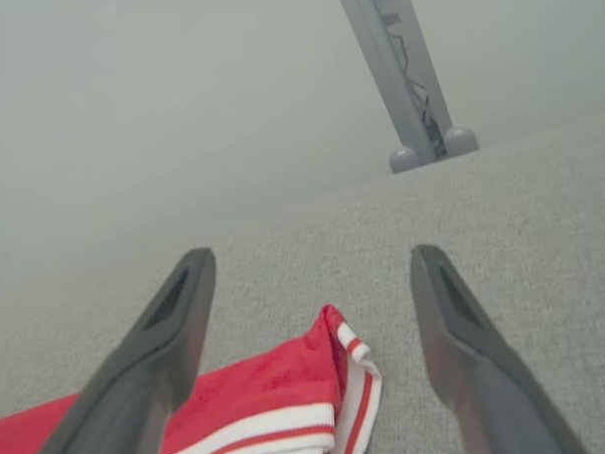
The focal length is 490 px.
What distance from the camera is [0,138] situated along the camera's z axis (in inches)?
31.10

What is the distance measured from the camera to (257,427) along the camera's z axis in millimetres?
202

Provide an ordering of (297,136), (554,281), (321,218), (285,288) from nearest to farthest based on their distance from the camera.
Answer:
(554,281), (285,288), (321,218), (297,136)

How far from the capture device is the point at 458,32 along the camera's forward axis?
0.559 m

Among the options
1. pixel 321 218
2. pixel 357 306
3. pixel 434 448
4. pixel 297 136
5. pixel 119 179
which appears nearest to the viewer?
pixel 434 448

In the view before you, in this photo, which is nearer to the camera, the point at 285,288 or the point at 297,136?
the point at 285,288

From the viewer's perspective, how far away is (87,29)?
2.131ft

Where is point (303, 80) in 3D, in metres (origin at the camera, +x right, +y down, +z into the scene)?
(0.000, -0.189, 0.630)

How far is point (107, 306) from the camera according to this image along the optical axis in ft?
1.329

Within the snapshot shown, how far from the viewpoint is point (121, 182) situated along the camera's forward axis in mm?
792

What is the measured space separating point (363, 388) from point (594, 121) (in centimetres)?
23.8

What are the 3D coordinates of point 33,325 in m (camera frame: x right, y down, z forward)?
(-0.249, 0.091, 0.452)

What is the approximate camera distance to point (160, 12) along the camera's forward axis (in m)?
0.616

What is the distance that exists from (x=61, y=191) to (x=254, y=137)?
0.373 metres

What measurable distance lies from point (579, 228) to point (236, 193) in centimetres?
57.5

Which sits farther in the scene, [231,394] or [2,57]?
[2,57]

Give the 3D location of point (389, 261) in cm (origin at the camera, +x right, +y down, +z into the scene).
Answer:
(5.0, 2.0, 28.1)

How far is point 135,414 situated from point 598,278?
0.669ft

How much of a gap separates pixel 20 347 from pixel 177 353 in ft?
1.353

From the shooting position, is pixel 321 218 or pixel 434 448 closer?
pixel 434 448

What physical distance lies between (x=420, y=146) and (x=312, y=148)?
148 mm

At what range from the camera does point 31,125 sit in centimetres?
76.3

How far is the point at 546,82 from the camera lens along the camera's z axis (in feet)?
1.859
